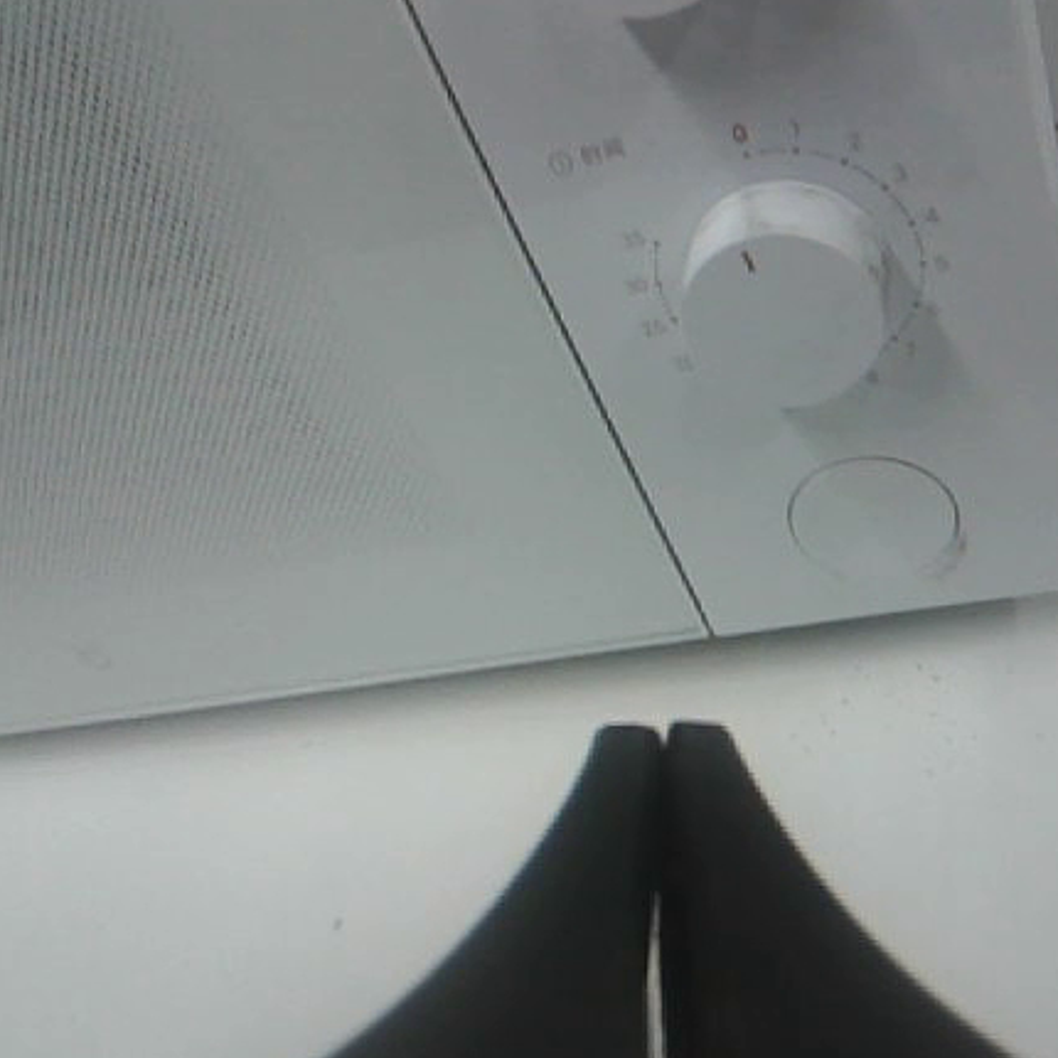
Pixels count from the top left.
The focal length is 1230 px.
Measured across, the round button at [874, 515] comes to 3.5 centimeters.
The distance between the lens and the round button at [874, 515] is 25.6 centimeters.
